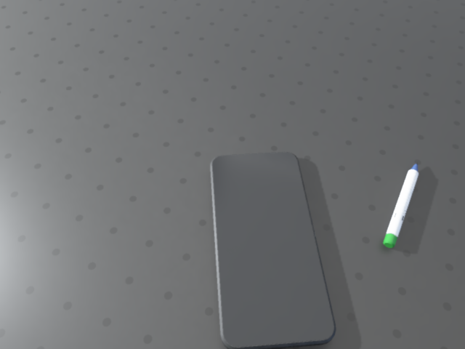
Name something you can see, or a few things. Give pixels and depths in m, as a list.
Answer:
- pen (401, 207): 0.311 m

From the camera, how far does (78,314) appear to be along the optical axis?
0.268m

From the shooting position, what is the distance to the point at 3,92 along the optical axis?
0.391 metres

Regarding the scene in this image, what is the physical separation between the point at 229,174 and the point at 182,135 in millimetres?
66

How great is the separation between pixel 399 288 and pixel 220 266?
5.10 inches

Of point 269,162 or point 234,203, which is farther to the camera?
point 269,162

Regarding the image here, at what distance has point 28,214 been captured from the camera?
0.312 meters

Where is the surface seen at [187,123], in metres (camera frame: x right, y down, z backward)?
(-0.042, -0.049, -0.371)

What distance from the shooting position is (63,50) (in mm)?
431

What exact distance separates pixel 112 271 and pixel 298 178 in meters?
0.163

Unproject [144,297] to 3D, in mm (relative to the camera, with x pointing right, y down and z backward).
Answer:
(-62, 87, -275)

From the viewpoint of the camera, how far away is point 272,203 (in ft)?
1.022

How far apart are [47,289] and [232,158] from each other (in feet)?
0.565

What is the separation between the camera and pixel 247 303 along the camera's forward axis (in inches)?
10.46

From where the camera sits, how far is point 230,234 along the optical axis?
295mm

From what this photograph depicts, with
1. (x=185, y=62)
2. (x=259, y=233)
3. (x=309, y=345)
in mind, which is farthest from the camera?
(x=185, y=62)

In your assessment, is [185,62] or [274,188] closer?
[274,188]

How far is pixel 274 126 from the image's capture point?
371mm
